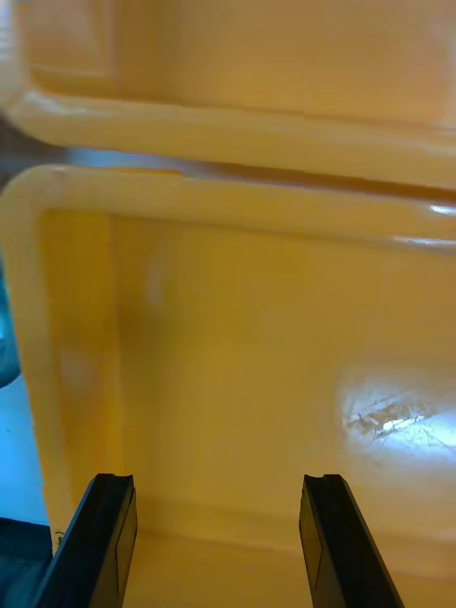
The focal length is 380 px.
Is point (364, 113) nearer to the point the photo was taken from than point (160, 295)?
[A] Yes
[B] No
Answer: A
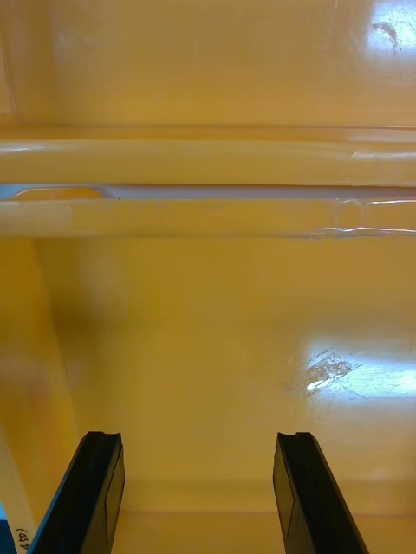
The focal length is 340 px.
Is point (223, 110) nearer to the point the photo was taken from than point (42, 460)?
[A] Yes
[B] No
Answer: A
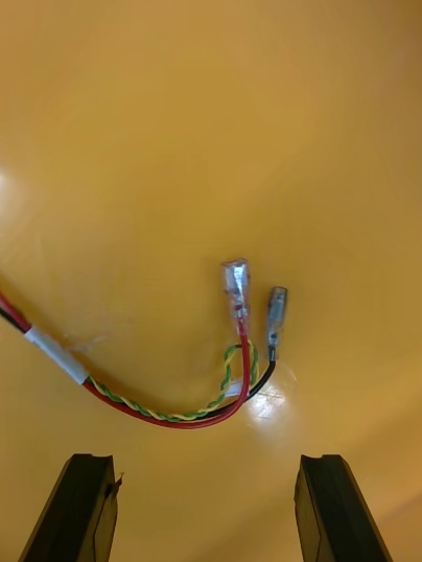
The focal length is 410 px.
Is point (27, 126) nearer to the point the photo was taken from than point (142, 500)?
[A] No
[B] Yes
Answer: B
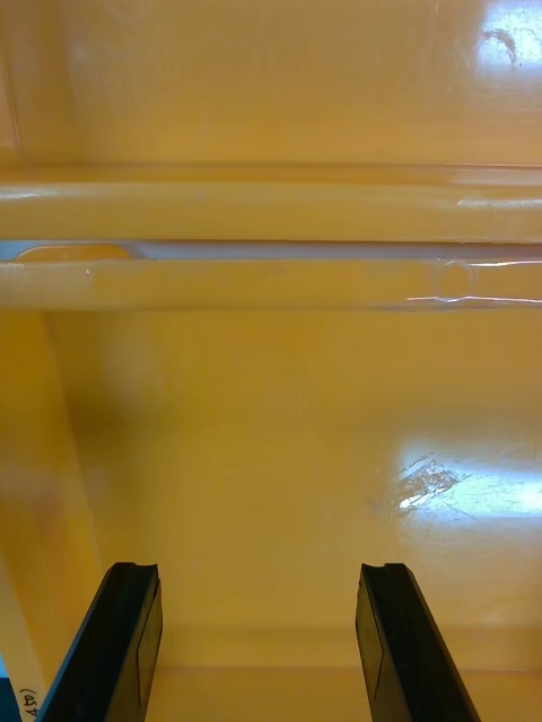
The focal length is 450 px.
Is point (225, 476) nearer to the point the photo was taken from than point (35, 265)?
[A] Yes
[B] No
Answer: B
